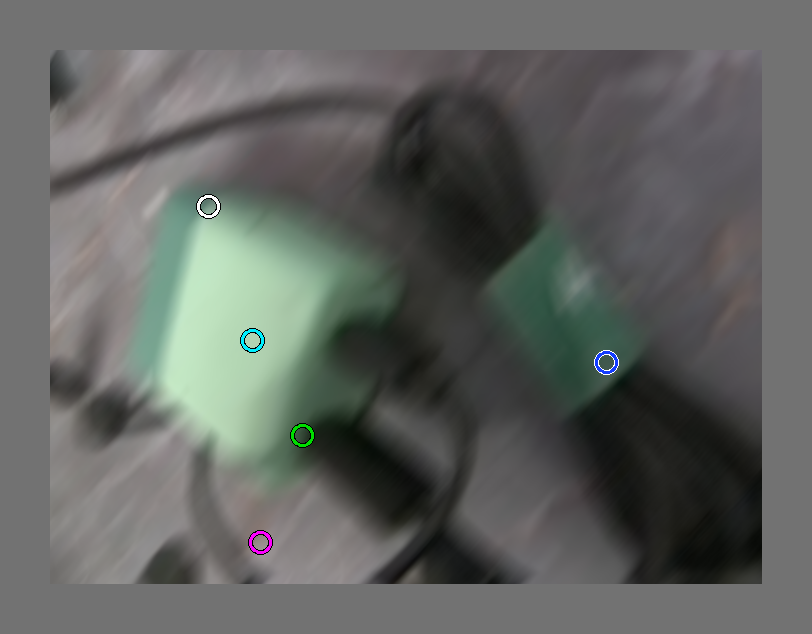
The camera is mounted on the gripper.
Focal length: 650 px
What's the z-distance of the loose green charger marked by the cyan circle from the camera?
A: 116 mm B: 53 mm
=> A: 116 mm
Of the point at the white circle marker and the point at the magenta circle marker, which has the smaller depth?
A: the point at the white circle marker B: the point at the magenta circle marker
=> A: the point at the white circle marker
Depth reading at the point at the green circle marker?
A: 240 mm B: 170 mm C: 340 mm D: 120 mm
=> D: 120 mm
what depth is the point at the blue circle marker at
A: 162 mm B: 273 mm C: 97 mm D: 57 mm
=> C: 97 mm
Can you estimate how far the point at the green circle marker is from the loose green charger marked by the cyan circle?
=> 19 mm
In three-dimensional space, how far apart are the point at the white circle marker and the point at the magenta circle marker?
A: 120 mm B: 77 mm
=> B: 77 mm
